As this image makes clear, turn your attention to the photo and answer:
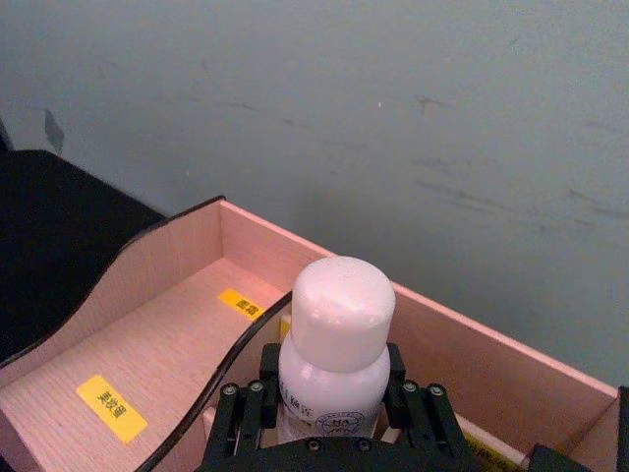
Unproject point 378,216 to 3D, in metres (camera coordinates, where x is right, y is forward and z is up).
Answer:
(0.058, 0.335, 0.017)

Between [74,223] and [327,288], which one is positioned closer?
[327,288]

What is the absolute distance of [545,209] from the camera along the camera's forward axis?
25.3cm

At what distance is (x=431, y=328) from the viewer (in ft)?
0.738

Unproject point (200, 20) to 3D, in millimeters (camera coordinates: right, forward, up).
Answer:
(-102, 354, 199)

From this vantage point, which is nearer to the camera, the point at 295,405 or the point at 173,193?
the point at 295,405

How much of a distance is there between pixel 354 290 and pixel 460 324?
116 millimetres

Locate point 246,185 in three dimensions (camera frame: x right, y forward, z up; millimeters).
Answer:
(-71, 418, 55)

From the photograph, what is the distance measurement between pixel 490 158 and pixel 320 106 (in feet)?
0.459

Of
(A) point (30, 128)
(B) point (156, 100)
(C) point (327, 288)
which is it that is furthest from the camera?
(A) point (30, 128)

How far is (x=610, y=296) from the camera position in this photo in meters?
0.253

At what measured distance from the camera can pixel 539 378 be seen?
7.70 inches

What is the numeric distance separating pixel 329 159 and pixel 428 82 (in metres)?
0.107

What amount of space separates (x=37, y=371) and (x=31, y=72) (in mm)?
563

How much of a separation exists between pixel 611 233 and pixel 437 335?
0.128m

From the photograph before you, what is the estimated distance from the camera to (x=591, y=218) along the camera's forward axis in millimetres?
240

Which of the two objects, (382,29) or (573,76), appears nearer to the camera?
(573,76)

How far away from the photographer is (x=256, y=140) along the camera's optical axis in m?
0.380

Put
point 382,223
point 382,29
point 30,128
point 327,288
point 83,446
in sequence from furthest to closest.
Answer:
point 30,128 → point 382,223 → point 382,29 → point 83,446 → point 327,288

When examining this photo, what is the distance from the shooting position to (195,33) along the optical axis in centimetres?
36.6

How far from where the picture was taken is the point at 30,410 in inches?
8.17

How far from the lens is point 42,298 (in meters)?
0.393

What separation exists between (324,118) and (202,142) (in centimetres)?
16.9
